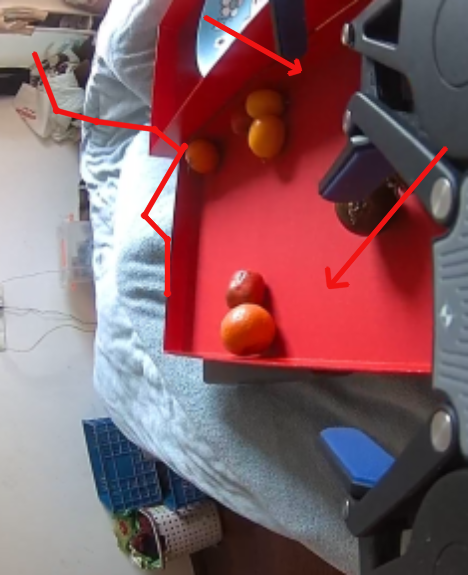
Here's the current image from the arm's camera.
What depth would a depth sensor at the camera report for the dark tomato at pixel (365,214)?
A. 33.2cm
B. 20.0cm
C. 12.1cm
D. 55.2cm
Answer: B
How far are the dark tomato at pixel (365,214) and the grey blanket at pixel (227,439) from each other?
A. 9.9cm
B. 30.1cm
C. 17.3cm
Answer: B
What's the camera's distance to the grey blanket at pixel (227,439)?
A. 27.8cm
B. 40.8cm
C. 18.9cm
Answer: B
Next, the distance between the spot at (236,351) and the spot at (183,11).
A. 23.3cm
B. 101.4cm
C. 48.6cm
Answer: C
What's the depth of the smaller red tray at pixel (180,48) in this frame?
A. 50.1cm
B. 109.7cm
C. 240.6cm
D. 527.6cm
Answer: A
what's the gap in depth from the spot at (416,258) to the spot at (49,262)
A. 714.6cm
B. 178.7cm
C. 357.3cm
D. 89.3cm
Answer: B
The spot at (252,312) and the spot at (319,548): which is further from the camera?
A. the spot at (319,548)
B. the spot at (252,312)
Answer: A
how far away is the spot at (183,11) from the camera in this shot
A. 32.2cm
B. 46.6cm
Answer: B
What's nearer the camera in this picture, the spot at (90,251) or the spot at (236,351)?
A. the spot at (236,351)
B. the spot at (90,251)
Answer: A
